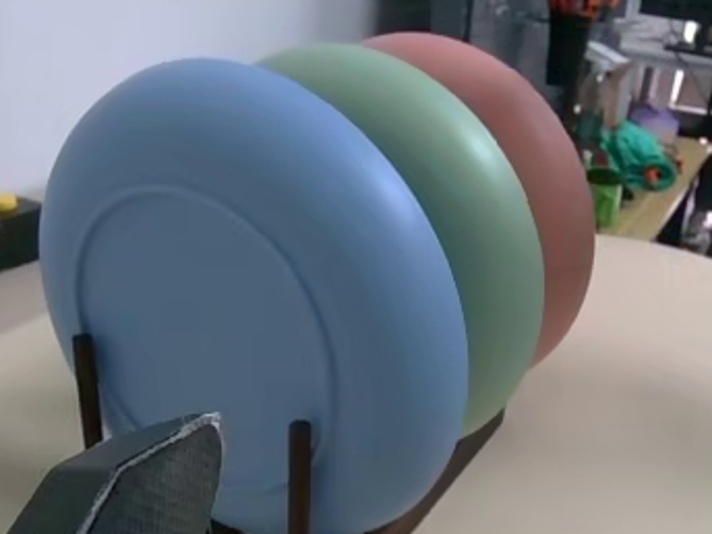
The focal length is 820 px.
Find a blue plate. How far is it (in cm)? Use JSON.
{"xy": [249, 263], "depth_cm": 24.6}
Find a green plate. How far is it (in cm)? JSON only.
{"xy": [437, 143], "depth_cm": 27.1}
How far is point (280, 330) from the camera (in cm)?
25.2
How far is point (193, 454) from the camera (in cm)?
9.1
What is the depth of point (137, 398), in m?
0.29
